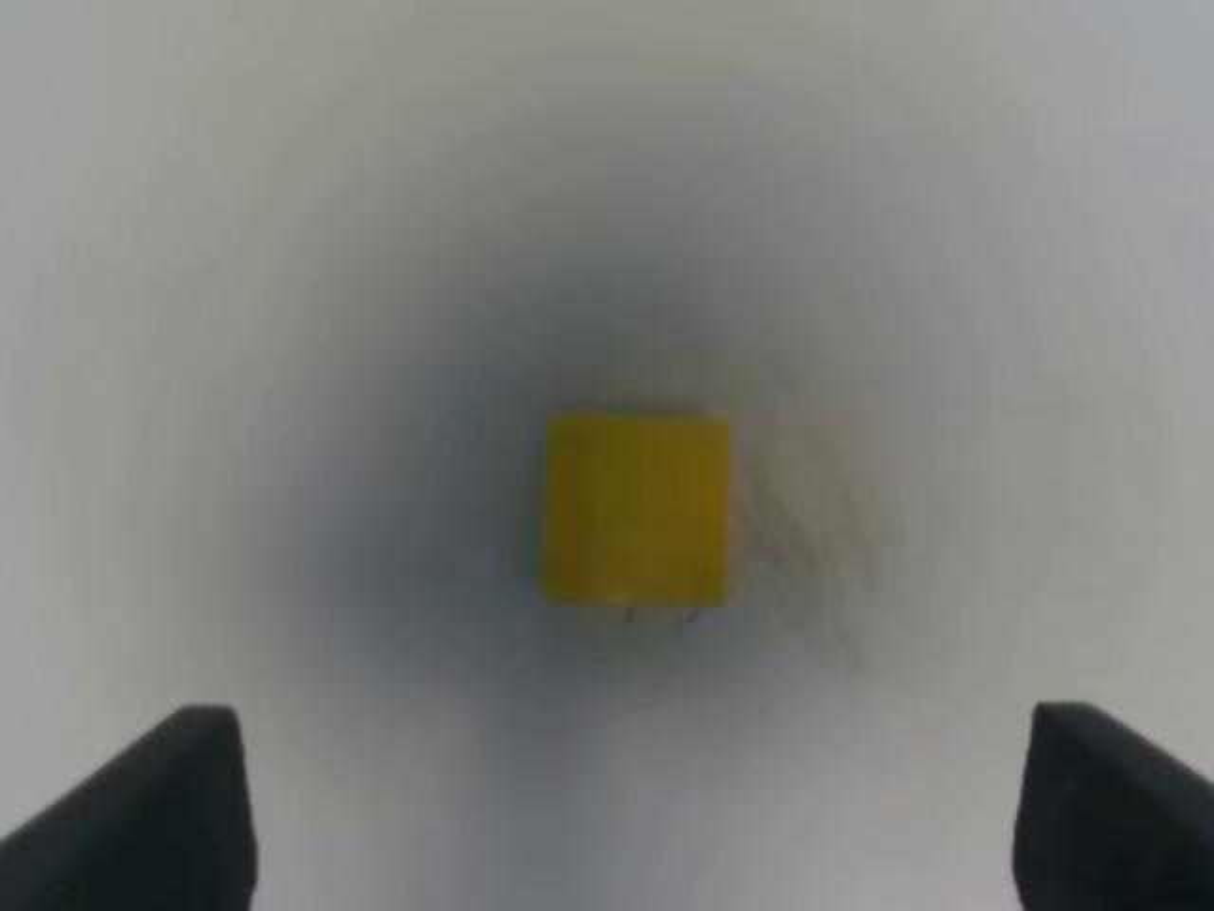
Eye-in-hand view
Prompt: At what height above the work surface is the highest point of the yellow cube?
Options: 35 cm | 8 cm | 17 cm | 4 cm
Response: 4 cm

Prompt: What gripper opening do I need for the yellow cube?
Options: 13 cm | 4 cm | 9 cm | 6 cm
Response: 4 cm

